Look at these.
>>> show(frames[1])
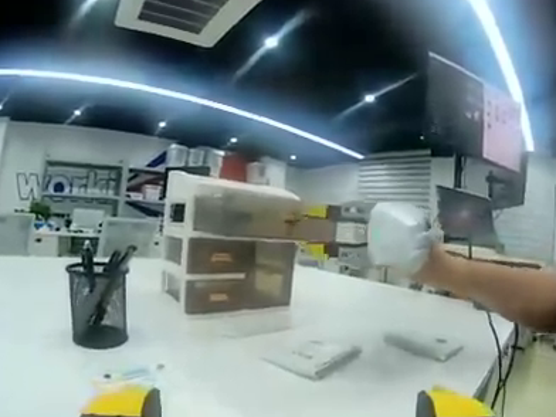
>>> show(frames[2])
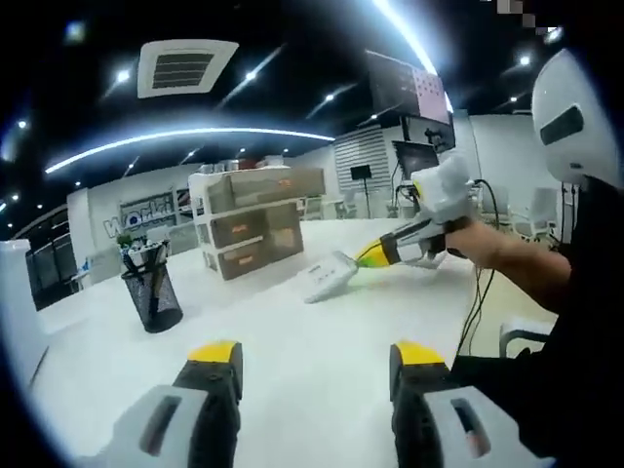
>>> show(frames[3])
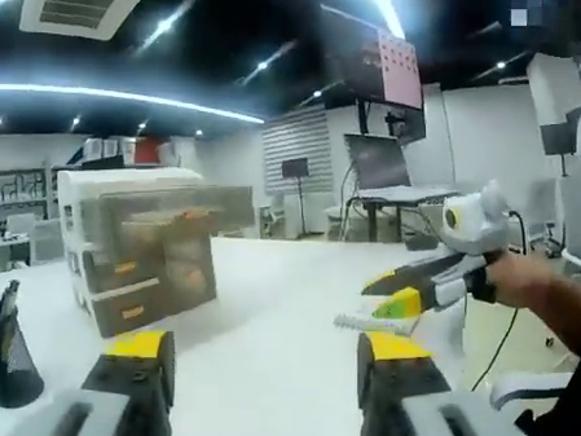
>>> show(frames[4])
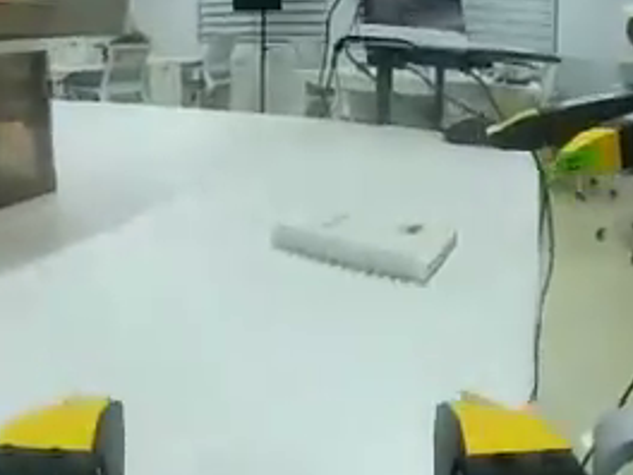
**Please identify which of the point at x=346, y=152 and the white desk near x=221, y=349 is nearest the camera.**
the white desk near x=221, y=349

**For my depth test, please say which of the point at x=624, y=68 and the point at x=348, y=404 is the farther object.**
the point at x=624, y=68

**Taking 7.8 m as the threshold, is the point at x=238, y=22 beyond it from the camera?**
no

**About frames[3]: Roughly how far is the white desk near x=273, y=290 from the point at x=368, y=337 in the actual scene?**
approximately 0.43 m

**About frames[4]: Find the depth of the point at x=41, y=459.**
approximately 0.08 m

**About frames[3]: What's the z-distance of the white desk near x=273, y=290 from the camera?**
approximately 0.52 m

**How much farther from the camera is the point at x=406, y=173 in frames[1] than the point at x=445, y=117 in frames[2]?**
4.29 m

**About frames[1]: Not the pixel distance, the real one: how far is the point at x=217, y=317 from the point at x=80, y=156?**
approximately 5.27 m

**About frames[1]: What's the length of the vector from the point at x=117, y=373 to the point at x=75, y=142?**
approximately 5.53 m

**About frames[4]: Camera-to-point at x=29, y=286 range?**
approximately 0.27 m

